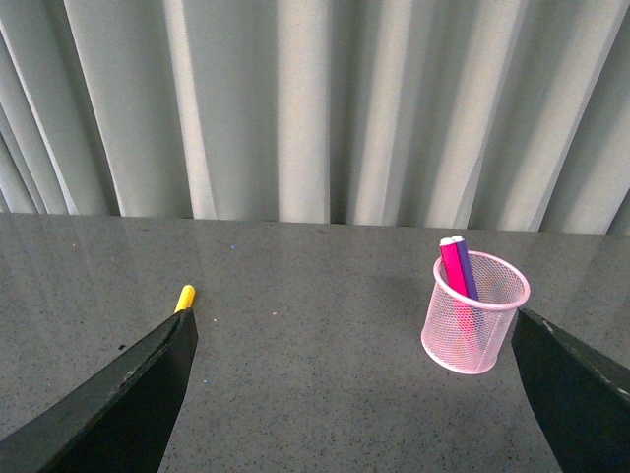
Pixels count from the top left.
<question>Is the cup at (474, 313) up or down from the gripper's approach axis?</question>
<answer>down</answer>
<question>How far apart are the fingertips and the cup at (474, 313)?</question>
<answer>11.6 inches</answer>
